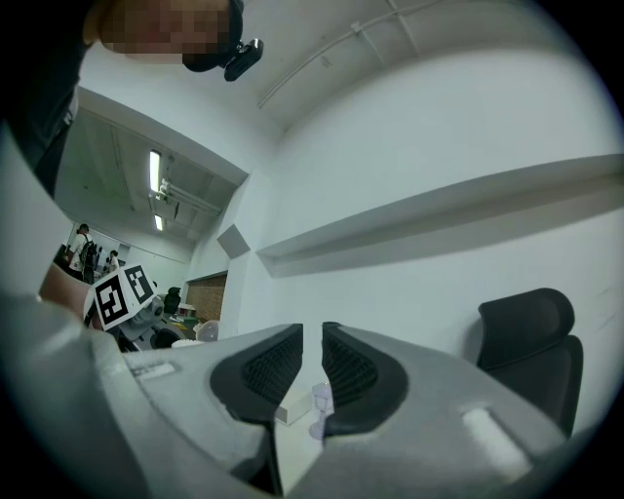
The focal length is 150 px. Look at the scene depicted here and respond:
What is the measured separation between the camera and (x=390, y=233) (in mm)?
577

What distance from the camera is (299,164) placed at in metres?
0.984

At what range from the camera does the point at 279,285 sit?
945 millimetres

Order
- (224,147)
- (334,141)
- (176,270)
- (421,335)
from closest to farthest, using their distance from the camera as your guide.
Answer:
(421,335) → (334,141) → (224,147) → (176,270)

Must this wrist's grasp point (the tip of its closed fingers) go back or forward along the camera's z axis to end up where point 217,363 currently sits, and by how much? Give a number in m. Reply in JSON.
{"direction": "back", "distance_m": 0.054}

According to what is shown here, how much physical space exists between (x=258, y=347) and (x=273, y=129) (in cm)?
219.8

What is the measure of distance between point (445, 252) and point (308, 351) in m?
0.720

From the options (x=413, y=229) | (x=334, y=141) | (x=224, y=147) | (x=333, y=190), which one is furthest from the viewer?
(x=224, y=147)

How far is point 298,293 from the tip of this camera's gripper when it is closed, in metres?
0.730

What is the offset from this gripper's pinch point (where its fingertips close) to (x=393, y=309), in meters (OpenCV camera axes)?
(0.300, 0.164, 0.370)

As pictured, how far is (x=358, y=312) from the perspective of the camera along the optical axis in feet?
1.832

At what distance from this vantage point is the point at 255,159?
1252 mm

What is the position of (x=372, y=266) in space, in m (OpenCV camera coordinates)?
(0.249, 0.069, 0.585)

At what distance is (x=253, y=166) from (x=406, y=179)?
1.305m

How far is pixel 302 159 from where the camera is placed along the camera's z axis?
38.98 inches

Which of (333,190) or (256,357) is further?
(333,190)

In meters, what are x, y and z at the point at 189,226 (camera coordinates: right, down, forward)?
(-4.271, -0.809, 4.193)

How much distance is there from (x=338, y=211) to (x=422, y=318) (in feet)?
1.651

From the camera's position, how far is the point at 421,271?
455 mm

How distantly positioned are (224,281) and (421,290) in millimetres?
2130

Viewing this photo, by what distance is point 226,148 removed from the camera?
101.2 cm

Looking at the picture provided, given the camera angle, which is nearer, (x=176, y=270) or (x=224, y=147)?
(x=224, y=147)

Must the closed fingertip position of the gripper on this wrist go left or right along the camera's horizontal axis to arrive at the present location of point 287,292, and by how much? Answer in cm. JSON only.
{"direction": "left", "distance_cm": 15.1}

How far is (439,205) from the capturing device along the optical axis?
0.412 metres

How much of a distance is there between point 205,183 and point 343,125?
128.68 inches

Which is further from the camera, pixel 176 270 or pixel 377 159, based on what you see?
pixel 176 270

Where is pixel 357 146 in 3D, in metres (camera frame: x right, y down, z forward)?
(0.225, -0.526, 0.643)
